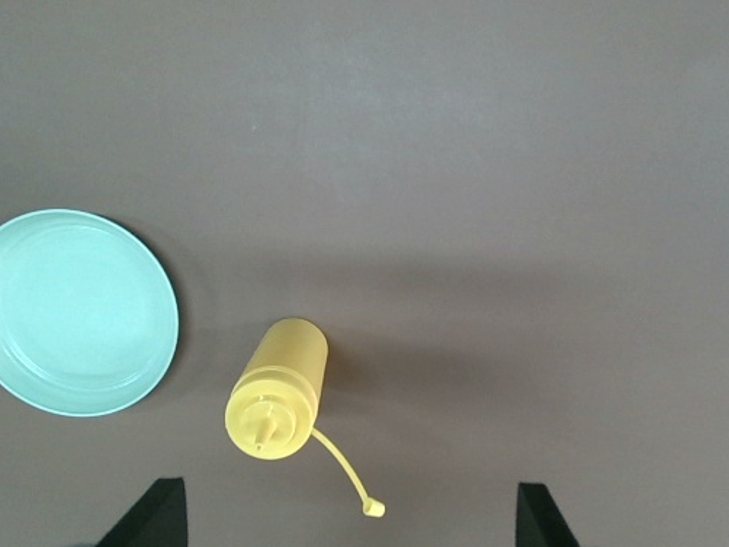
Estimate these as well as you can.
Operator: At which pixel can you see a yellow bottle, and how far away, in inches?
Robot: (279, 388), 15.1 inches
